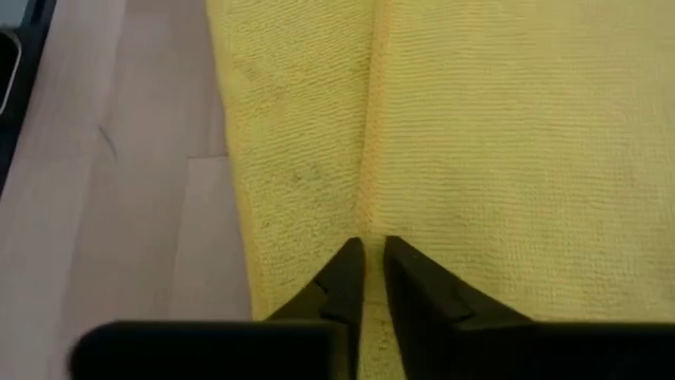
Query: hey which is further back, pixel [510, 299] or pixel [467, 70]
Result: pixel [467, 70]
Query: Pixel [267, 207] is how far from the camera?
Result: 12.2 centimeters
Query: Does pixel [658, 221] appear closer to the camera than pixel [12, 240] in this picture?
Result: yes
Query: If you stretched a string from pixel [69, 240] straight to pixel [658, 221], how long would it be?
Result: 21.3 centimeters
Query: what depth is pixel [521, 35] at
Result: 12.5 centimeters
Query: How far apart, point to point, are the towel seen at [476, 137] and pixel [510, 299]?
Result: 5.3 centimeters
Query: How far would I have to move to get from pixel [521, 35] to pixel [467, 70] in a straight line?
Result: 2.4 centimeters
